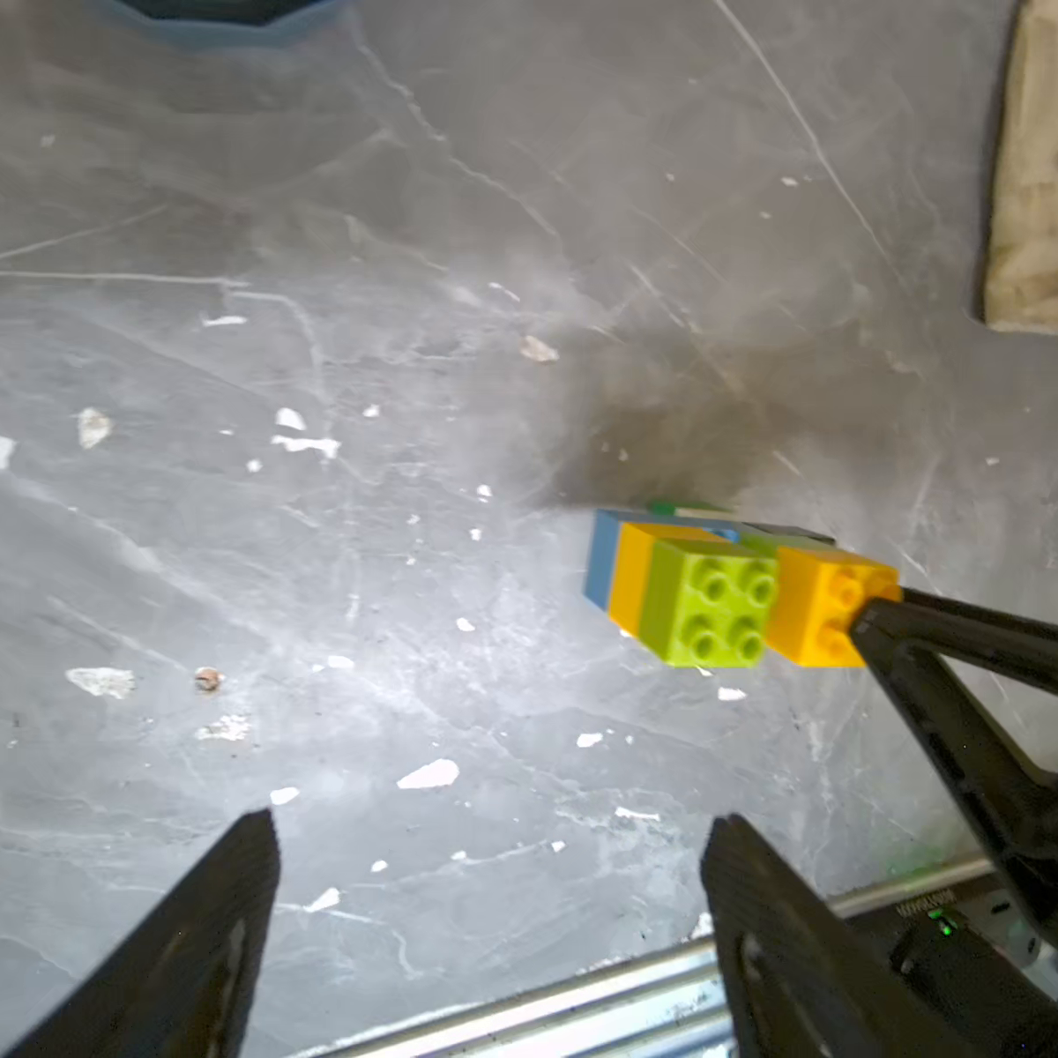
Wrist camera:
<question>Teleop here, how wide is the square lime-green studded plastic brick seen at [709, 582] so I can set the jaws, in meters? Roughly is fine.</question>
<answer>The square lime-green studded plastic brick seen at [709, 582]: about 0.04 meters.</answer>
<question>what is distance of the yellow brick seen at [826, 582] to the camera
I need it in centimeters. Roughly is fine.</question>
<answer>18 centimeters, roughly.</answer>
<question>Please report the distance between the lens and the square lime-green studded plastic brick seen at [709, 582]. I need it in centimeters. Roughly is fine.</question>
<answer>The square lime-green studded plastic brick seen at [709, 582] sits about 18 centimeters away.</answer>
